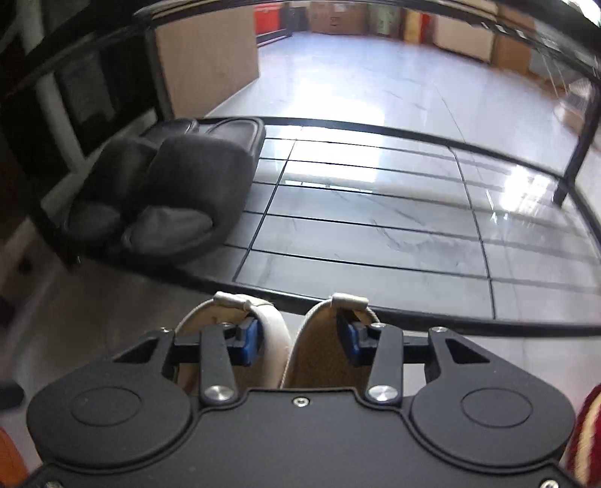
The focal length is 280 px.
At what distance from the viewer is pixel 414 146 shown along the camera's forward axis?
1.481 ft

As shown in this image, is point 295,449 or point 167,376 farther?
point 167,376

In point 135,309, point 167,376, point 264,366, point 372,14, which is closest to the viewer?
point 167,376

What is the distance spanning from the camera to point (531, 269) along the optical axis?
27.0 cm

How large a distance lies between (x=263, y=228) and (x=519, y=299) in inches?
12.38

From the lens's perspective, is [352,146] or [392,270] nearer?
[392,270]

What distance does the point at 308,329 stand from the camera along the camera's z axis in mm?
122

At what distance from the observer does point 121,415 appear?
42mm

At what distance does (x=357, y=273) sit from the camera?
0.920 ft

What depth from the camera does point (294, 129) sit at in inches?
19.40

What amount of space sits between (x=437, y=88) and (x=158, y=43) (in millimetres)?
832

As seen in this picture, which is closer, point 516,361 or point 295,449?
point 295,449

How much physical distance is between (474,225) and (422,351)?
0.317m

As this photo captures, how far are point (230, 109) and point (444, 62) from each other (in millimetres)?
1351

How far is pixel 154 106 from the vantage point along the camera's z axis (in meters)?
0.430

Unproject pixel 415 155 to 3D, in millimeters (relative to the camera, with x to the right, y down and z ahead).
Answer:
(192, -156, 431)

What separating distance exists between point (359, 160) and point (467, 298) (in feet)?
0.862

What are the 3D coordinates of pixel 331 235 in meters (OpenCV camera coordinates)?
(0.033, -0.013, 0.315)

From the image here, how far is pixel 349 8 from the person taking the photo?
166.8 cm

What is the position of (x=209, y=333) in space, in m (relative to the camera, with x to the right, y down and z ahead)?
(-0.030, 0.027, 0.083)

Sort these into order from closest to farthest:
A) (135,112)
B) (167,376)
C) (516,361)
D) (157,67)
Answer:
(167,376) < (516,361) < (157,67) < (135,112)

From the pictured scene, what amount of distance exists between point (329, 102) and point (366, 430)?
26.70 inches

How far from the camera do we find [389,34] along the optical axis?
187.9cm
